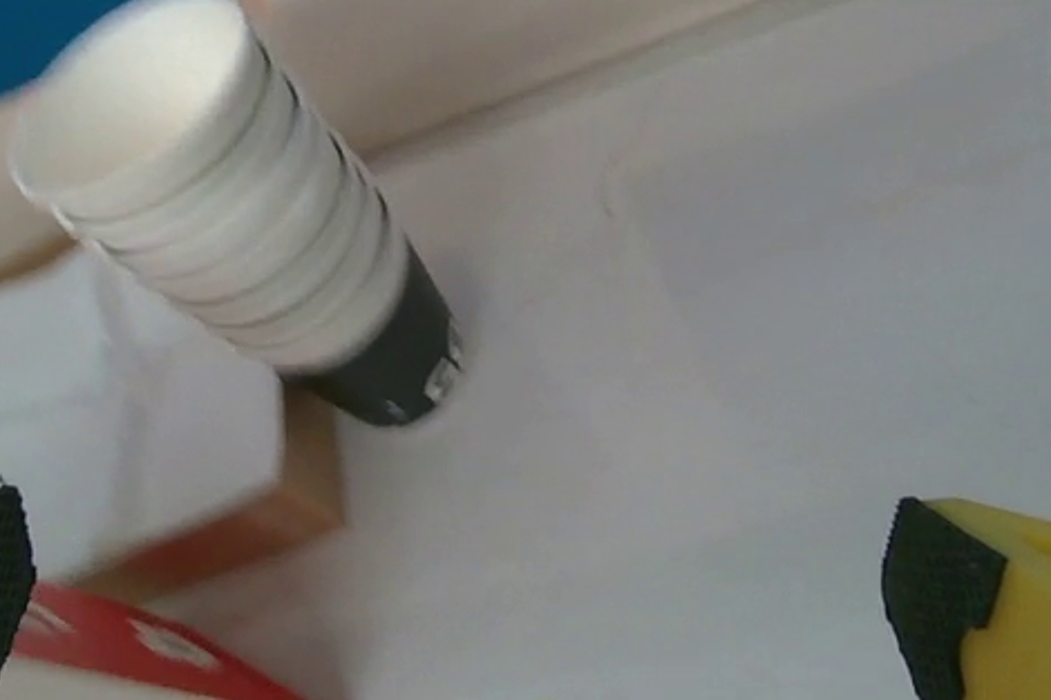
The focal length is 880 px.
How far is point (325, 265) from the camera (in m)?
0.308
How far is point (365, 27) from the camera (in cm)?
47.5
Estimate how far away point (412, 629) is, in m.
0.355
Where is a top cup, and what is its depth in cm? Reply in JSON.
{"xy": [148, 97], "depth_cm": 30.8}
